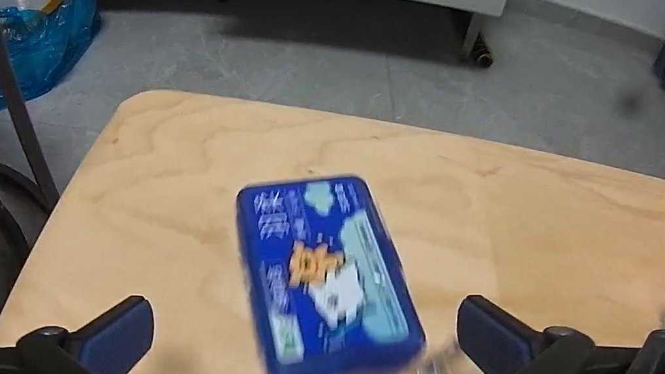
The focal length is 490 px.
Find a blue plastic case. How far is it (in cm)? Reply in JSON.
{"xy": [335, 320], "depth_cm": 17.0}
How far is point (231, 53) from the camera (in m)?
1.018
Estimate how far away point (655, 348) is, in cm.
7.6
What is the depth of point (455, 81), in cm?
103.7
